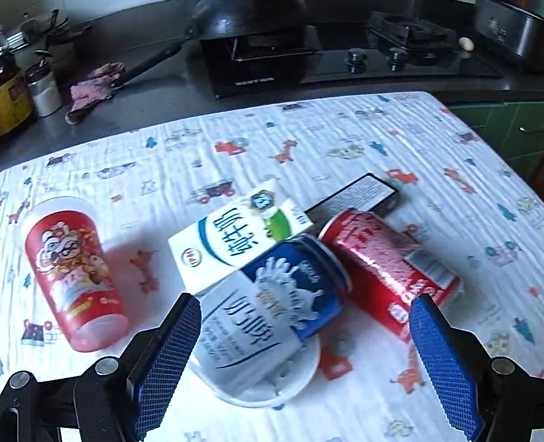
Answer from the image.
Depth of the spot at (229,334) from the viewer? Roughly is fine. approx. 7 inches
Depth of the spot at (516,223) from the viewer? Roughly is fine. approx. 13 inches
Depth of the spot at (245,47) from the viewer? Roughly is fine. approx. 26 inches
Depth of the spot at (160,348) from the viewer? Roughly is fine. approx. 3 inches
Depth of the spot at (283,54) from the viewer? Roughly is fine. approx. 26 inches
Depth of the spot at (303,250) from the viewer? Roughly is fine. approx. 8 inches
